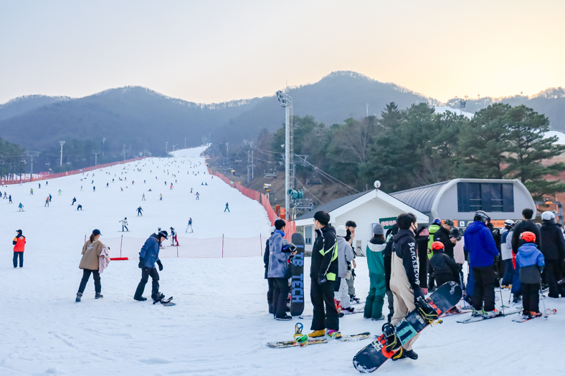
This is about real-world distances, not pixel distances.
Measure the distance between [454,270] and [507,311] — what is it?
58.8 inches

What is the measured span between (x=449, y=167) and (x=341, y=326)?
139ft

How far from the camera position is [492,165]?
37.2m

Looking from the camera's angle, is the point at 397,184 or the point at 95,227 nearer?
the point at 95,227

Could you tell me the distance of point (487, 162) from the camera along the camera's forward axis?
37390 millimetres

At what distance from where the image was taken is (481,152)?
36.9 metres

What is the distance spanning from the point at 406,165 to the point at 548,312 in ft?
148

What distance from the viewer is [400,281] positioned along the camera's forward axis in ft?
16.9

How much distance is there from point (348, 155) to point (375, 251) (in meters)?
55.1

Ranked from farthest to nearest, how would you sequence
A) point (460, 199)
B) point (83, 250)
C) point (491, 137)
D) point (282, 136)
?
point (282, 136)
point (491, 137)
point (460, 199)
point (83, 250)

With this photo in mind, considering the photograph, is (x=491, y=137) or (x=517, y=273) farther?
(x=491, y=137)

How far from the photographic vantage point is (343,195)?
59.7 meters

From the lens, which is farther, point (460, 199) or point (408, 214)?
point (460, 199)

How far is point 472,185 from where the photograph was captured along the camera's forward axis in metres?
26.6

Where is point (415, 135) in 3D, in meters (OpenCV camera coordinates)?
(15.25, -5.99, 50.34)

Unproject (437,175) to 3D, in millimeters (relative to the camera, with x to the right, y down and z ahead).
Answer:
(16449, -1297, 46630)

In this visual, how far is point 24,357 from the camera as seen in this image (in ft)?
19.6

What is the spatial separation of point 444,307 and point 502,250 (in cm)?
499

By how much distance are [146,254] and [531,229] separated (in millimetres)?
7726

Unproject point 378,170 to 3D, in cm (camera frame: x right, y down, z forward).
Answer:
(1114, -208, 5118)

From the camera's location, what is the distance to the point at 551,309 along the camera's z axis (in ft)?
22.5

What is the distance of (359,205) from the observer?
2384cm

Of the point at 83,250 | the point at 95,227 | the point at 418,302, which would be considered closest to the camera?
the point at 418,302
